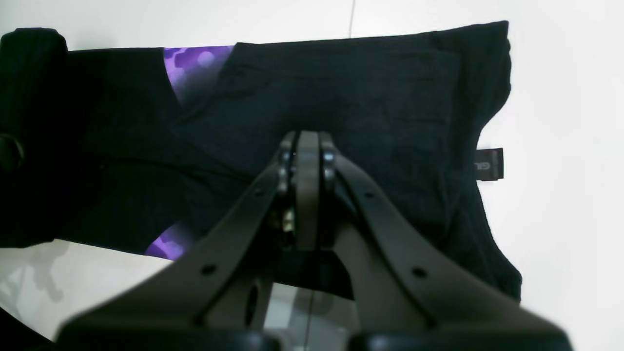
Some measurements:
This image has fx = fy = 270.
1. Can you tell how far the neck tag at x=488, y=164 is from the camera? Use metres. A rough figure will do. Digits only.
0.18
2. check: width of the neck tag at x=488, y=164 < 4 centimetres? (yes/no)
Yes.
